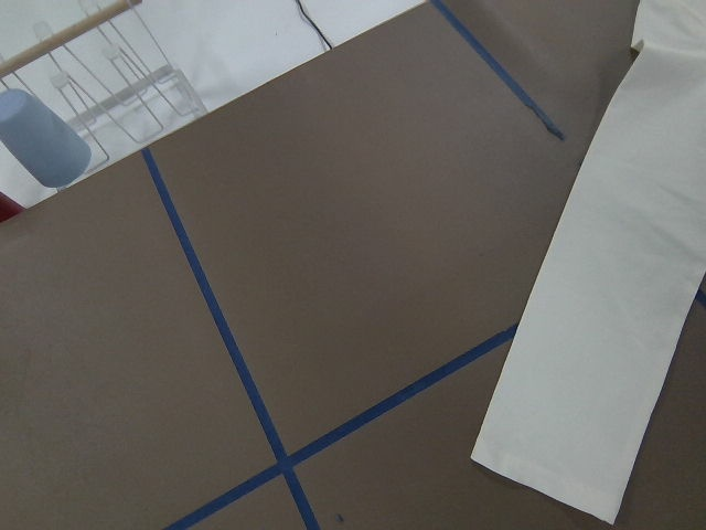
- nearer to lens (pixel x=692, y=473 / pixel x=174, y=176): Pixel x=692, y=473
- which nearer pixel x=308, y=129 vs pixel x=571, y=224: Pixel x=571, y=224
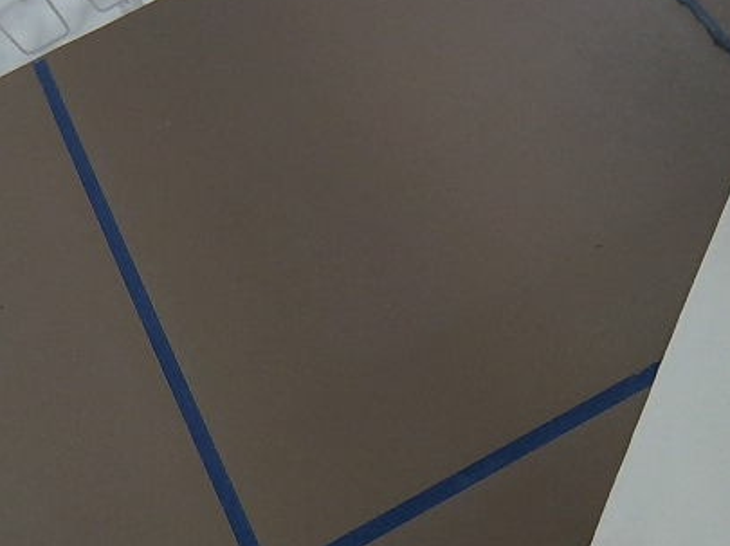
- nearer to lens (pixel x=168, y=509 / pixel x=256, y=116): Pixel x=168, y=509
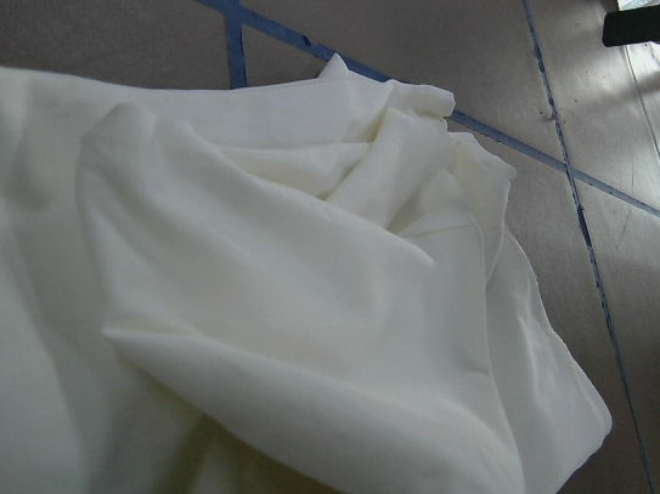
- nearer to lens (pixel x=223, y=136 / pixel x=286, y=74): Pixel x=223, y=136
